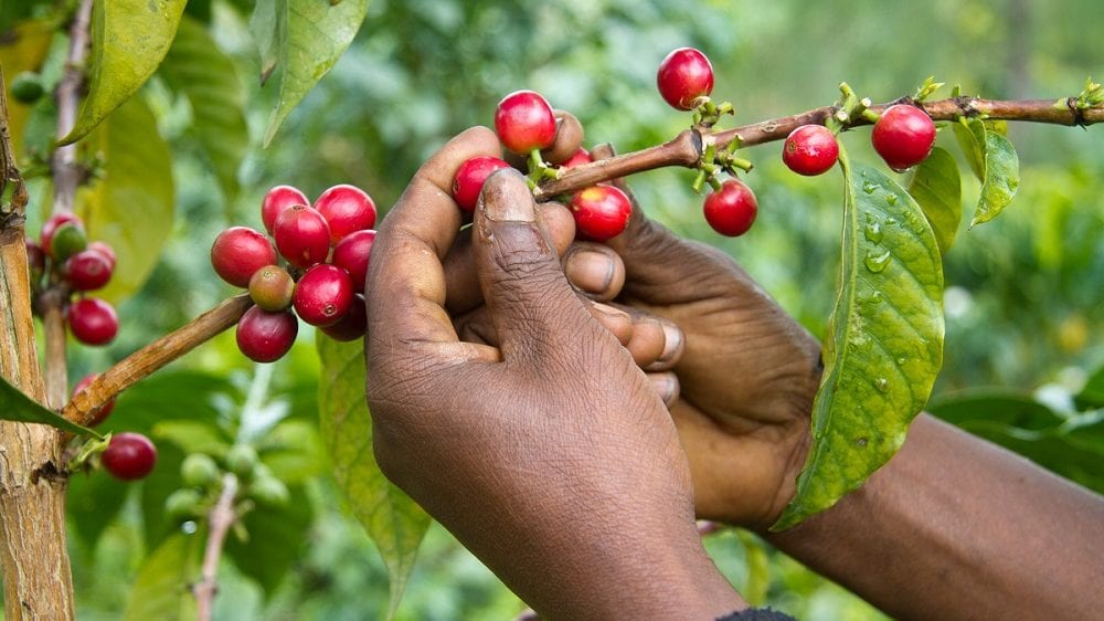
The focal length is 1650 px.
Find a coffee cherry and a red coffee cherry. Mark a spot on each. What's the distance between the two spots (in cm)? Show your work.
Coffee cherry: at (903, 136), depth ~ 39.5 cm
Red coffee cherry: at (241, 254), depth ~ 40.5 cm
Offset across the image ~ 16.3 cm
Depth offset = 40.5 - 39.5 = 1.0 cm
Total distance = sqrt(offset across the image**2 + depth offset**2) = sqrt(16.3**2 + 1.0**2) = 16.3 cm
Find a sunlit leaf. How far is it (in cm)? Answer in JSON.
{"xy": [874, 343], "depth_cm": 39.1}
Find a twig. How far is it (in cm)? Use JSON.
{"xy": [785, 124], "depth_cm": 40.3}
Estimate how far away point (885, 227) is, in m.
0.39
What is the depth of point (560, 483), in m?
0.37
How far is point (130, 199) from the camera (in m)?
0.57
